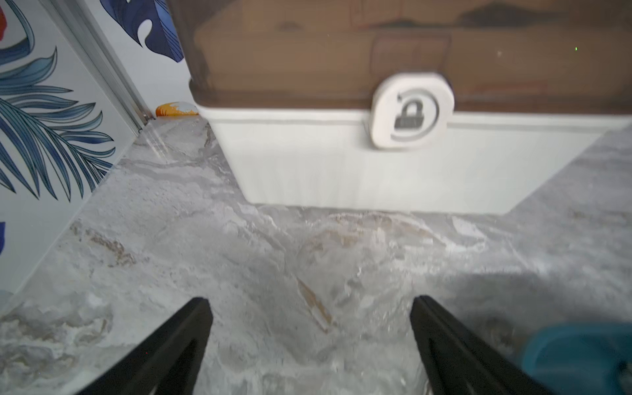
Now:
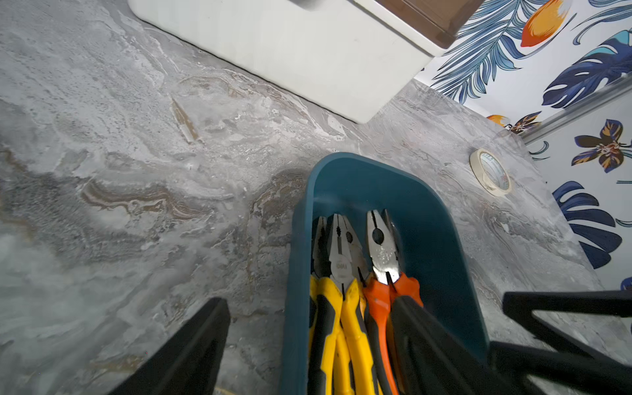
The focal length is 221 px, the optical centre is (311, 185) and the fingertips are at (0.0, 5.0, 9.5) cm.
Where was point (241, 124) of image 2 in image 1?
[365, 279]
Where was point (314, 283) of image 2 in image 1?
out of view
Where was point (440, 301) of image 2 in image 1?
out of view
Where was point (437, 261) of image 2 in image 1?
out of view
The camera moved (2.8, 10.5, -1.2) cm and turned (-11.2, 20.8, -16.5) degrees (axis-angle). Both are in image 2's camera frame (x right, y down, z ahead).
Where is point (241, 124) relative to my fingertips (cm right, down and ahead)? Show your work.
Match in image 1: (365, 279)
Lens distortion: small, but non-square pixels can throw off triangulation
Depth ≈ 24.1 cm
Right of the camera ≈ -7.6 cm
Down from the camera ≈ -6.2 cm
From the fingertips = (right, down, depth) - fingertips = (-7.6, -6.2, 24.1) - (0.0, 5.0, 9.5) = (-7.6, -11.2, 14.6) cm
Is that point where the fingertips would close? no
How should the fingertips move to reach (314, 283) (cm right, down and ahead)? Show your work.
Match in image 1: out of view, so can't triangulate
Depth ≈ 18.0 cm
Right of the camera ≈ 0.3 cm
Down from the camera ≈ 7.5 cm
From the fingertips = (right, down, depth) - fingertips = (0.3, 7.5, 18.0) - (0.0, 5.0, 9.5) = (0.3, 2.5, 8.5) cm
Is that point where the fingertips would close? no
